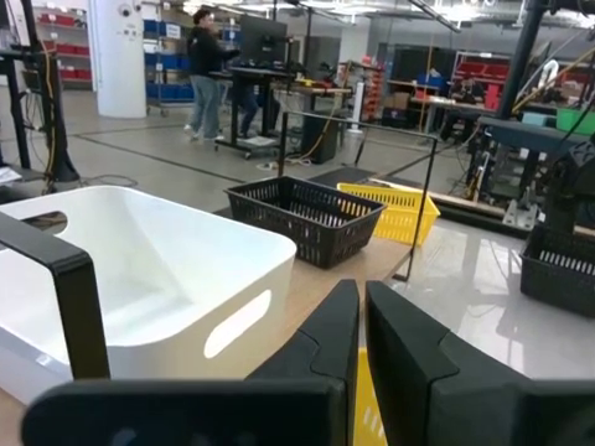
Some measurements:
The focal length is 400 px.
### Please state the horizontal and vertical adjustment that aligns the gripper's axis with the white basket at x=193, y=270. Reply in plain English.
You'd move 12.2 cm left and 9.5 cm down.

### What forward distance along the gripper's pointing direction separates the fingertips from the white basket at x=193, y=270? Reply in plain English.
Roughly 20.9 cm.

